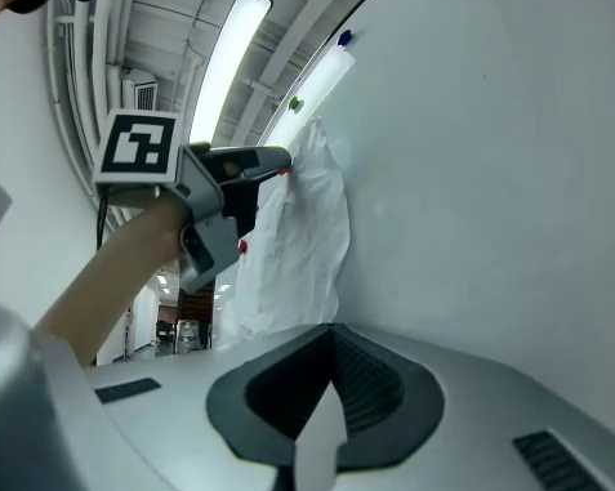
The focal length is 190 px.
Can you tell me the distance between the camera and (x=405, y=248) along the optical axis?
0.089 metres

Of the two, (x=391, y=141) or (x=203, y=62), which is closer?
(x=391, y=141)

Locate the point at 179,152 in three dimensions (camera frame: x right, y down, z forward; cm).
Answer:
(-9.5, -6.4, 12.2)

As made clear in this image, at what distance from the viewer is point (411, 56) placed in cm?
9.2

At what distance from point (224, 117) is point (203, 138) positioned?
1.081 feet

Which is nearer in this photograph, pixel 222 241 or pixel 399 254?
pixel 399 254

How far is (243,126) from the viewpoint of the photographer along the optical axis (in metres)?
1.493

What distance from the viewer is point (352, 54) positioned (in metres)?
0.166

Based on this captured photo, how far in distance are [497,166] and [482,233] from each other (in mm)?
29

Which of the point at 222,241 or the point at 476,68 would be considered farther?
the point at 222,241

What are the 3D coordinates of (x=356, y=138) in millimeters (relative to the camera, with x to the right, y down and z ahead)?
(37, -84, 135)

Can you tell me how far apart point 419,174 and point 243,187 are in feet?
0.473

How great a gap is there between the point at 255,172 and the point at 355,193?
0.097 meters

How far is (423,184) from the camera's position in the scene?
0.273ft

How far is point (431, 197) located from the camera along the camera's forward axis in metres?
0.079

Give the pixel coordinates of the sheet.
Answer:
(298, 236)

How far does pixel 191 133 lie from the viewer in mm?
1321

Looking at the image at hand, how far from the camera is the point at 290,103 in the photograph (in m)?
0.295
